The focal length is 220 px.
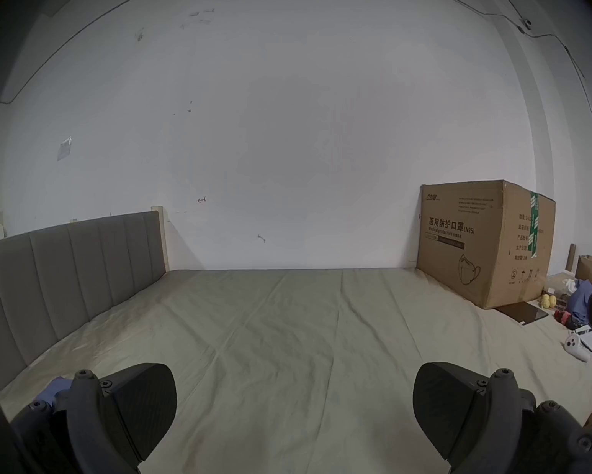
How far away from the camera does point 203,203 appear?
44.48 inches

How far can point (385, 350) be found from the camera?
0.456 m

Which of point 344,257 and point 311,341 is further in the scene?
point 344,257

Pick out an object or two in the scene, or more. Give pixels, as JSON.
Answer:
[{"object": "grey headboard", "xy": [66, 277]}]

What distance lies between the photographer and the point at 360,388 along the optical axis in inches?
13.49

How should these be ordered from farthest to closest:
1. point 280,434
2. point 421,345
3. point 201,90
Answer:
point 201,90, point 421,345, point 280,434

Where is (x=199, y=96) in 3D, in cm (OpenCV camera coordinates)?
(-55.7, -83.7, 103.2)

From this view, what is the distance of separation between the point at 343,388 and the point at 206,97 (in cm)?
143.7

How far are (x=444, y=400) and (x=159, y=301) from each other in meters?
0.907

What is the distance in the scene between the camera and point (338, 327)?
57.8 centimetres

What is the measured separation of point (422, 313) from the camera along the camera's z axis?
62.3 centimetres

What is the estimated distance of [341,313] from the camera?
65.8cm

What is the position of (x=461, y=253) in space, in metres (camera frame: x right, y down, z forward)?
(0.741, 0.055, 0.789)

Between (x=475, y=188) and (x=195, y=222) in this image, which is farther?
(x=195, y=222)

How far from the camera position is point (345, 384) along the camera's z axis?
0.356m

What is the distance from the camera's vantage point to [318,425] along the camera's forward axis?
26.3 cm

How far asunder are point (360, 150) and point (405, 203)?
39.1 centimetres

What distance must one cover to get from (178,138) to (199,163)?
0.225m
